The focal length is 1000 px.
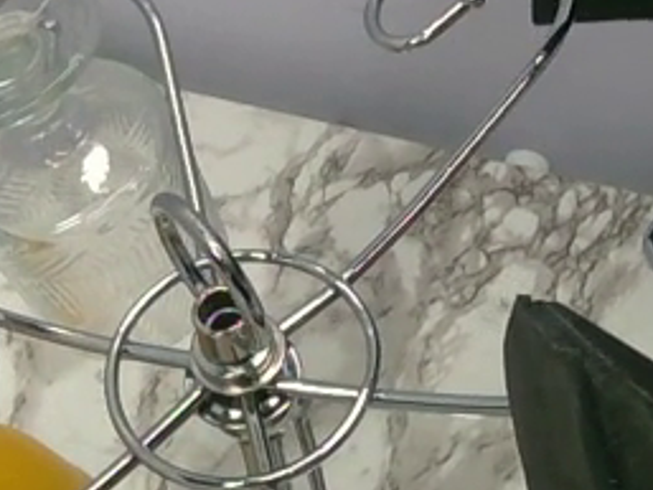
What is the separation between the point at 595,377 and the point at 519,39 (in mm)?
513

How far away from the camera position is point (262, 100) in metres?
0.741

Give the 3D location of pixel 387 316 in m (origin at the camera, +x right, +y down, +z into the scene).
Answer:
(0.035, 0.041, 0.585)

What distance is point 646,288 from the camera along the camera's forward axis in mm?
577

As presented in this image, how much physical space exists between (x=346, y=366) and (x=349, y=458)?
5.5 centimetres

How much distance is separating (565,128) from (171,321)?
0.466m

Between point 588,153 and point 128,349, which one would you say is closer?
point 128,349

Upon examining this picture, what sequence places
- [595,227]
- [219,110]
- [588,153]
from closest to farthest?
[595,227] → [588,153] → [219,110]

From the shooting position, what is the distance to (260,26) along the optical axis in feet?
2.229

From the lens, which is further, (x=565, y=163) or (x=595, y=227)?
(x=565, y=163)

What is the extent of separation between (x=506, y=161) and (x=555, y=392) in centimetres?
55.5

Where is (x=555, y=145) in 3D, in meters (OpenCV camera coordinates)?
(0.150, -0.065, 0.657)

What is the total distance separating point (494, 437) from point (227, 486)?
360 millimetres

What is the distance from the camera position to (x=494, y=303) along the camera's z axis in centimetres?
58.2

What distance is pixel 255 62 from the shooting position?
71.0 centimetres

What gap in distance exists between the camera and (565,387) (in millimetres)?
123

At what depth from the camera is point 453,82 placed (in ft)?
2.131

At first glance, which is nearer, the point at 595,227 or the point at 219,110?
the point at 595,227

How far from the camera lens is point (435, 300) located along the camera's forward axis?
23.12 inches

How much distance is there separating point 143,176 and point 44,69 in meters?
0.045

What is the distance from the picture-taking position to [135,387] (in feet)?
1.887

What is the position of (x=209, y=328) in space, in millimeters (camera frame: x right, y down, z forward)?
(-22, 16, 192)

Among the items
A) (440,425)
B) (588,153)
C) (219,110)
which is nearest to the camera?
(440,425)
